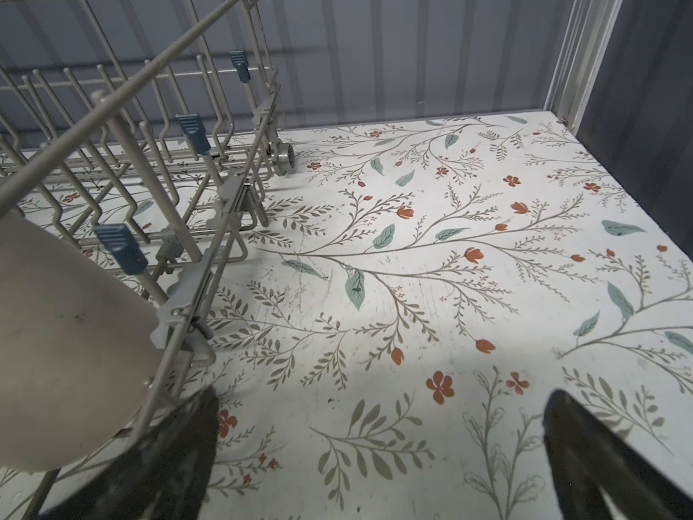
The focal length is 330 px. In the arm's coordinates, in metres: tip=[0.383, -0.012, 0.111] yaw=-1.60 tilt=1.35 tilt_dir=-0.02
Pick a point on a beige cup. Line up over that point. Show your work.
Beige cup: at (31, 330)
Where the gripper would land: (384, 503)
Offset right in the image ≈ -0.112 m
Offset up in the image ≈ 0.021 m
Image right, in the arm's axes = (cos(yaw), sin(yaw)) = (cos(-1.60), sin(-1.60)) = (-0.029, -1.000)
Image up, in the arm's axes = (-sin(yaw), cos(yaw)) = (1.000, -0.029)
Move = offset right × image right + offset up × image up = -0.112 × (-0.029, -1.000) + 0.021 × (1.000, -0.029) = (0.024, 0.111) m
Goal = tip + move = (0.383, -0.012) + (0.024, 0.111) = (0.407, 0.099) m
Length of the move = √(0.024² + 0.111²) = 0.114 m
Lined up before moving (within 0.02 m)? 0.114 ≥ 0.02, so no
